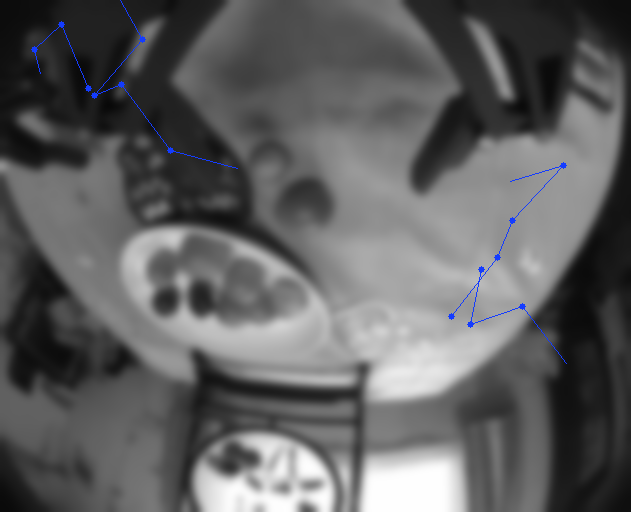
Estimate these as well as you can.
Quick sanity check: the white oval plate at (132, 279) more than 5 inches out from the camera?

Yes

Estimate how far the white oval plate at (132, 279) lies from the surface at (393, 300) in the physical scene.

Approximately 12.3 inches

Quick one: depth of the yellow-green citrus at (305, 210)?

Approximately 6.2 inches

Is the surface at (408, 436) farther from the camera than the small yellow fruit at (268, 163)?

Yes

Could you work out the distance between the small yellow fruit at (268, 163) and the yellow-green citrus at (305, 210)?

Approximately 1.6 inches

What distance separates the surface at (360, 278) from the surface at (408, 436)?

Approximately 39.9 inches

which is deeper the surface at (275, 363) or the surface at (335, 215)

The surface at (275, 363)

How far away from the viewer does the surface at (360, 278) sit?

Approximately 9.3 inches

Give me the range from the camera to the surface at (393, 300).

Approximately 10.1 inches

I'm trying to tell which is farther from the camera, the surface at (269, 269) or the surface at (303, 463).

The surface at (303, 463)

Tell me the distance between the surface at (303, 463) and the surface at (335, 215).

Approximately 18.0 inches

